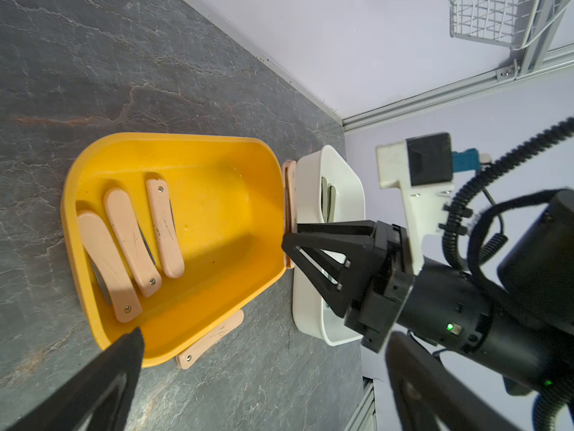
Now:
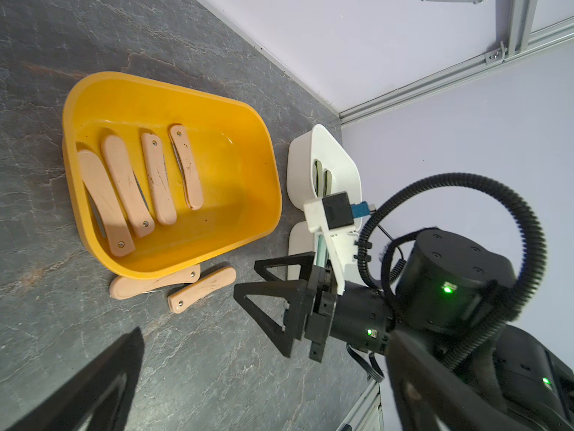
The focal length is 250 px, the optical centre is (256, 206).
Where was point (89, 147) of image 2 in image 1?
[90, 205]
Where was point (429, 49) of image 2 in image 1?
[441, 63]
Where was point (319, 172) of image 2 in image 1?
[324, 188]
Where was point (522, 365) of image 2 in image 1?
moved
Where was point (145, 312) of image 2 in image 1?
[153, 373]
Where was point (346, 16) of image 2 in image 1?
[360, 30]
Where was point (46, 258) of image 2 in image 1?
[45, 339]
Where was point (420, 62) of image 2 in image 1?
[430, 75]
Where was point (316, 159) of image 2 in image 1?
[322, 177]
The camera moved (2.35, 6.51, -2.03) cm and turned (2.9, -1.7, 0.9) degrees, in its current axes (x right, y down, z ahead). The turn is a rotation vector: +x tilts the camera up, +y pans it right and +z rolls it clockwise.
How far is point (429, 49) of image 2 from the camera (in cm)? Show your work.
In image 1: (441, 63)
Lens distortion: small, but non-square pixels can throw off triangulation
Depth by eye ≈ 57.3 cm
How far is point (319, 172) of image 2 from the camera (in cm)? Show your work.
In image 1: (324, 188)
Lens distortion: small
Corrected for the turn = (324, 188) rotated by (-2.9, 1.7, -0.9) degrees = (332, 199)
Disparity in y = 199 - 172 = 27 px
Pixels from centre = 199 - 206 = -7 px
Depth = (focal length · move down - pixels from centre · move ahead) / disparity = (250 · 6.51 - (-7) · (-2.03)) / 27 = (1627.5 - 14.21) / 27 = 1613.29 / 27 = 59.8 cm
